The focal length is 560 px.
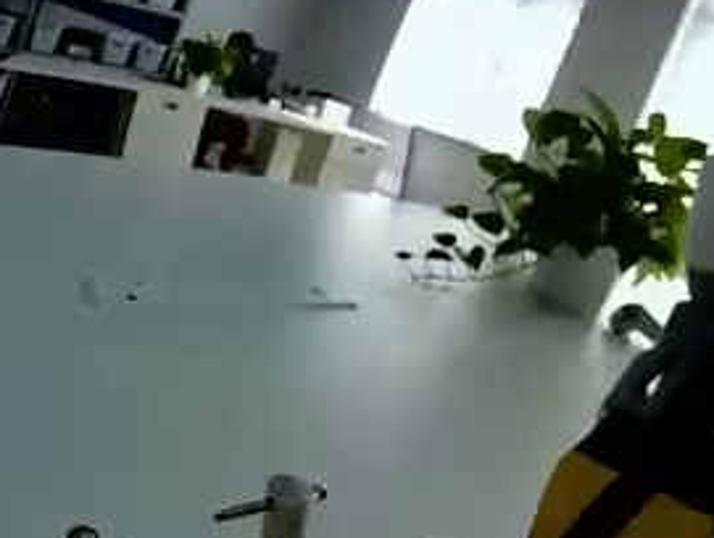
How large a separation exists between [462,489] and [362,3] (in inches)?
208.72

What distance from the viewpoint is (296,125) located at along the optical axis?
3328mm

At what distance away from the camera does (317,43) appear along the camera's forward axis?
17.747 ft

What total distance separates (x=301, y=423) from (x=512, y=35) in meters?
3.620

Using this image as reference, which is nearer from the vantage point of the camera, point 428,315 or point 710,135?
point 428,315

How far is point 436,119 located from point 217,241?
11.306 ft

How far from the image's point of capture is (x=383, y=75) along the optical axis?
14.778 ft

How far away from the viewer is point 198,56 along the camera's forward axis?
306.0 centimetres

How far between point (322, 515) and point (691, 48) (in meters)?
2.947

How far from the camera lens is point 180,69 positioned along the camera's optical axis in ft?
10.461

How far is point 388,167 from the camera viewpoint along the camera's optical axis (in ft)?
13.861

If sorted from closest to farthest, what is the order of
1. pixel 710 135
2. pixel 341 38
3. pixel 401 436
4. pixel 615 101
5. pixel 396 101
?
pixel 401 436, pixel 710 135, pixel 615 101, pixel 396 101, pixel 341 38

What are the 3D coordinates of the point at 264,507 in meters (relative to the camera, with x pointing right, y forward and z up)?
(-0.042, 0.209, -0.092)

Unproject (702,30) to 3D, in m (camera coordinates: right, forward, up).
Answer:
(1.666, 2.300, 1.306)

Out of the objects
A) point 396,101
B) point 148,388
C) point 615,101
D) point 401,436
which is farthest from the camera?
point 396,101

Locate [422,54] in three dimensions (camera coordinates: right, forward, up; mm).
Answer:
(424, 4141, 1673)

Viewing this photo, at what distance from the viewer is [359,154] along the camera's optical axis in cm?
343.4

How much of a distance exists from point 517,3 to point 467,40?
1.534 feet

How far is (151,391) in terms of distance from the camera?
1.187ft

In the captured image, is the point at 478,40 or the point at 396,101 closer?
the point at 478,40

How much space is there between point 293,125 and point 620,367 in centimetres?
289.6

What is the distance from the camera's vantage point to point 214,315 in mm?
501

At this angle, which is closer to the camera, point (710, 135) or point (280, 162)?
point (710, 135)
